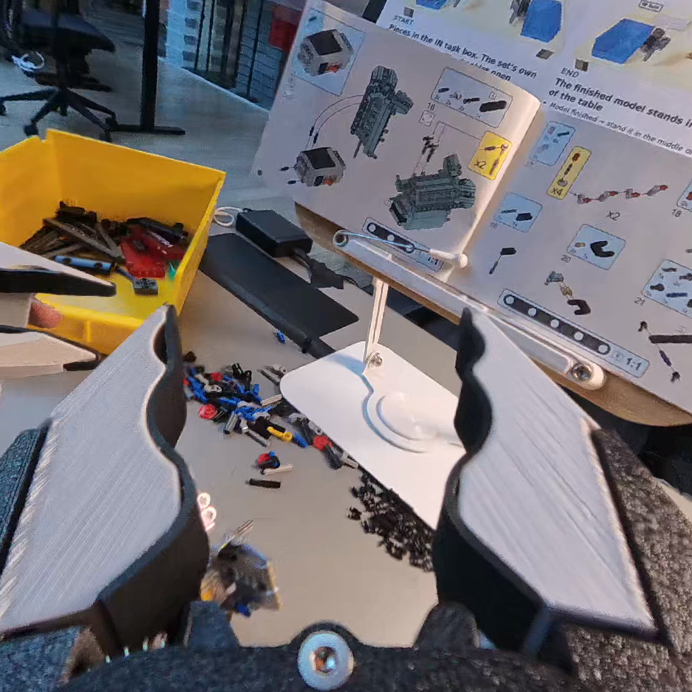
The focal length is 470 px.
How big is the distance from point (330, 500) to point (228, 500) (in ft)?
0.256

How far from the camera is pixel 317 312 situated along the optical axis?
58.9 cm

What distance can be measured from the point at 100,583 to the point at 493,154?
325 mm

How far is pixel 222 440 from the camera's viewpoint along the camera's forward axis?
1.255 ft

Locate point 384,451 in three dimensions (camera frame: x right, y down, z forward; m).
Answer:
(0.032, 0.095, 0.419)

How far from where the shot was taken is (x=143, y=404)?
9.3 centimetres

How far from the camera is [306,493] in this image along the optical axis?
14.34 inches

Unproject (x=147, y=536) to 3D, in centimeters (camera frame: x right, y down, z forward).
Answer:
(-2.9, 2.8, 6.7)

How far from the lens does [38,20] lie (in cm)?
247.4

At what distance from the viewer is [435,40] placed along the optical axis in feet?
1.154

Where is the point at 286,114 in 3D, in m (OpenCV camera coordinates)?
(-0.046, -0.172, 0.356)

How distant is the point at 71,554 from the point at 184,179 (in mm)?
607

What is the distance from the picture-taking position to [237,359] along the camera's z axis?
471mm

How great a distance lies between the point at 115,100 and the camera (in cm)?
368.2

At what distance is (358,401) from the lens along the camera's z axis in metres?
0.465
